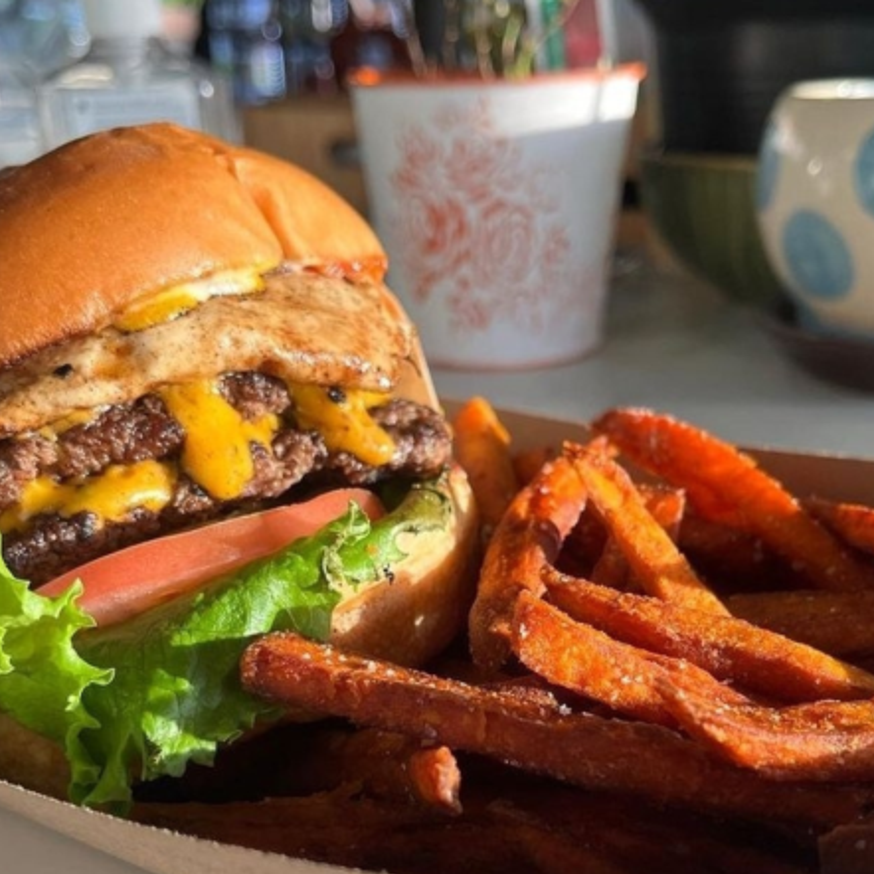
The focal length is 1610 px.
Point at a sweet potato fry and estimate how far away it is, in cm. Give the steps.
Position in the image: (538, 734)
Opposite edges: (242, 663), (871, 805)
Span in the image = sqrt((871 - 242)^2 + (805 - 663)^2) = 645 px
Physical span ≈ 8.6 cm
Distance = focal length * physical span / span in the image = 1610 * 8.6 / 645 = 21.5 cm
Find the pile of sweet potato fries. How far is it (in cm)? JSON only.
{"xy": [706, 700], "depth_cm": 21.6}
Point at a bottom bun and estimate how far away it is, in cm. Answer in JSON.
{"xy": [358, 627], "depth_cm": 26.6}
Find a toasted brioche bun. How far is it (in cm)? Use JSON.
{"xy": [32, 279], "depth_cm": 26.0}
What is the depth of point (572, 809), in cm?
22.5
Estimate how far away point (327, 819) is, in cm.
22.8
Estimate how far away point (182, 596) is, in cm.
25.4
